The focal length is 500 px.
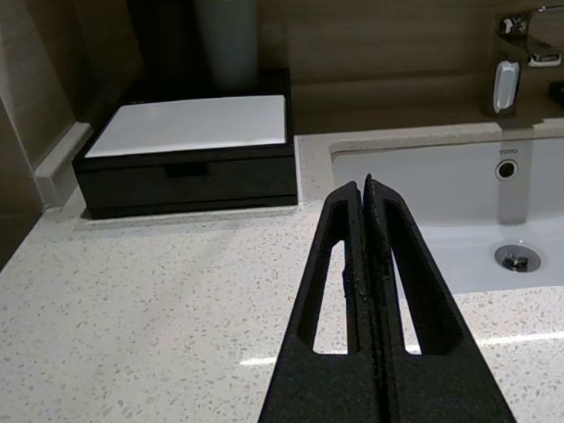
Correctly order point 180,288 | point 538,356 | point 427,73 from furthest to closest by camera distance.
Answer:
point 427,73, point 180,288, point 538,356

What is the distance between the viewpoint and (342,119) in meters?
0.697

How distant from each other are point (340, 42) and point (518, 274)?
390 mm

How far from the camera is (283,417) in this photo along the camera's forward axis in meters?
0.072

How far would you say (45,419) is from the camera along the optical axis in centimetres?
33.0

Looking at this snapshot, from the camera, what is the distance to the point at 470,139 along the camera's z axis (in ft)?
2.092

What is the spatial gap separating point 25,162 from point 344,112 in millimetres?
405

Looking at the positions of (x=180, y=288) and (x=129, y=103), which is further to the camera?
(x=129, y=103)

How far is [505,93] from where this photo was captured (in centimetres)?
64.8

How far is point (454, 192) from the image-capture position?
0.673 metres

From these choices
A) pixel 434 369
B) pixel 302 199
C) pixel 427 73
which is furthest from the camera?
pixel 427 73

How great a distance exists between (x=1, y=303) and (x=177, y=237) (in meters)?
0.153

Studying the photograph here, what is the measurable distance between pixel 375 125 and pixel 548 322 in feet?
1.269

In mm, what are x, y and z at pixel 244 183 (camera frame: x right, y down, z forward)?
(-37, -27, 507)

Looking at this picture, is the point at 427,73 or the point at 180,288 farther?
the point at 427,73

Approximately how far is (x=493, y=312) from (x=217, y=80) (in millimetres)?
434

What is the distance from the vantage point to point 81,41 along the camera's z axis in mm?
683

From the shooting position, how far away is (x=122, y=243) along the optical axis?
0.488m

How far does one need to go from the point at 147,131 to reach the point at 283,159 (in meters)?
0.154

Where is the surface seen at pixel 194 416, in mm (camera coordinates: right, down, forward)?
(-55, 130, 320)

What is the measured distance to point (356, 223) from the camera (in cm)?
11.3

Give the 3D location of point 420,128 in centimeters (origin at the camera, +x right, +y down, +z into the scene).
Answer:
(18.4, -11.1, 65.9)

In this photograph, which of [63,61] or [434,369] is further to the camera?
[63,61]
